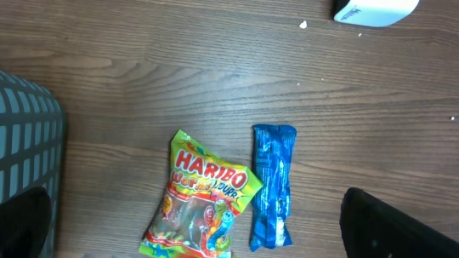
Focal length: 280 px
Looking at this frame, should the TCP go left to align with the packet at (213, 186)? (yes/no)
no

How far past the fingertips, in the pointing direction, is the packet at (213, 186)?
I'd say 0.217 m.

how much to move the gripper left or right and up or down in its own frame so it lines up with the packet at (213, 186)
Shift 0.030 m right and 0.190 m down.

